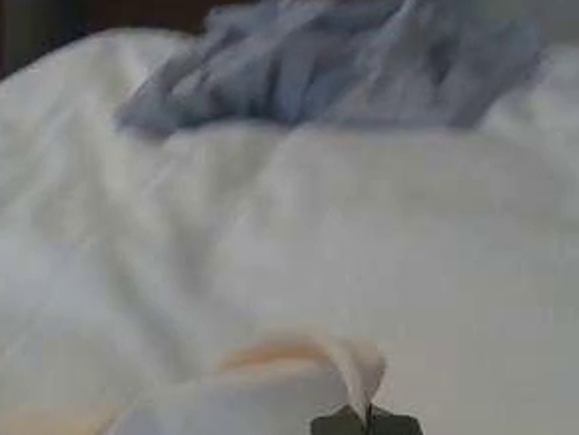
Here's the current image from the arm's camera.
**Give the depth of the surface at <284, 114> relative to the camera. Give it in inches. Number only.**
35.8

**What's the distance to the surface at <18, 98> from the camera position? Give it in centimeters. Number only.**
109.7

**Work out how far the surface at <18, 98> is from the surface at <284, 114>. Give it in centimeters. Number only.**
41.5

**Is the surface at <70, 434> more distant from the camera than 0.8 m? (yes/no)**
no

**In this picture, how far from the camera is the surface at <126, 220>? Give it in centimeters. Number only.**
60.0

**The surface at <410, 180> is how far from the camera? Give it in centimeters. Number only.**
67.8

